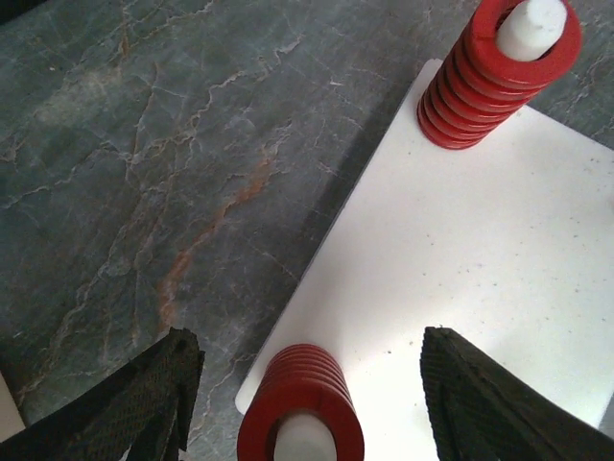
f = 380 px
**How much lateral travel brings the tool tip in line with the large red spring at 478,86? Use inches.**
right by 1.9

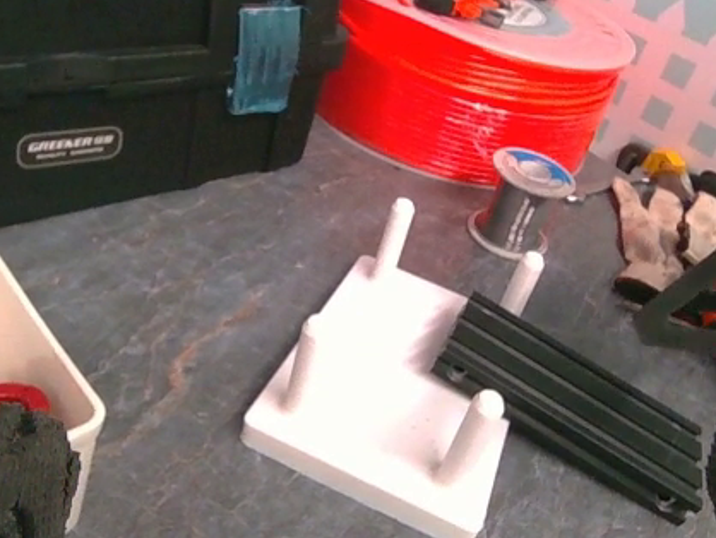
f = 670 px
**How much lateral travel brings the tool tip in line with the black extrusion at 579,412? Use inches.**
right by 3.8

